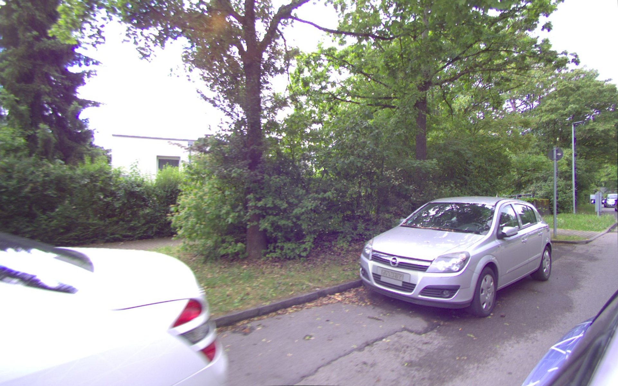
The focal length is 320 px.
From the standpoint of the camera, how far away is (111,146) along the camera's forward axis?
15922mm

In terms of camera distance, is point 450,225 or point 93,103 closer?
point 450,225

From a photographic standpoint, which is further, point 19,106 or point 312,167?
point 19,106

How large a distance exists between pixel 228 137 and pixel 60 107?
7213mm

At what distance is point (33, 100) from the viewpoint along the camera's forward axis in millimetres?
9282

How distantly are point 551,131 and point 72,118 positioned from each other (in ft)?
105

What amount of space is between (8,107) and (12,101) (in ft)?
0.74

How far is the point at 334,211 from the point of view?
26.9 feet

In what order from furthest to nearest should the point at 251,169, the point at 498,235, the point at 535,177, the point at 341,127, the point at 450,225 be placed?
the point at 535,177 > the point at 341,127 > the point at 251,169 > the point at 450,225 > the point at 498,235

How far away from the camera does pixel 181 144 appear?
620cm

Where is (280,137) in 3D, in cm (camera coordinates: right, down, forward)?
(-57, -118, 756)

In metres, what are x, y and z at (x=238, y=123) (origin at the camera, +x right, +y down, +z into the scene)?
(-1.36, -1.28, 6.49)

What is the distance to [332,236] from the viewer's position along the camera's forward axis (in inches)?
280

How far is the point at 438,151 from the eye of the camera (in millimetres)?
11096

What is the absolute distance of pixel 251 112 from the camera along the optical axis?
5.53 m

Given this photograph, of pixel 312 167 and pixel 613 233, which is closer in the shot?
pixel 312 167

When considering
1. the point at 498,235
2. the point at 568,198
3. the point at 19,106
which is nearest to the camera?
the point at 498,235

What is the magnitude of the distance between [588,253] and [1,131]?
15024 millimetres

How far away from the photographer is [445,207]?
6.03m

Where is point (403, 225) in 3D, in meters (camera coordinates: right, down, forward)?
(1.59, 0.57, 5.15)

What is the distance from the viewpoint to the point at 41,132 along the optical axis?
8.50 m

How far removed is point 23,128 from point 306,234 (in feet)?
28.4

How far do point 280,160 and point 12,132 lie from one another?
7.16m
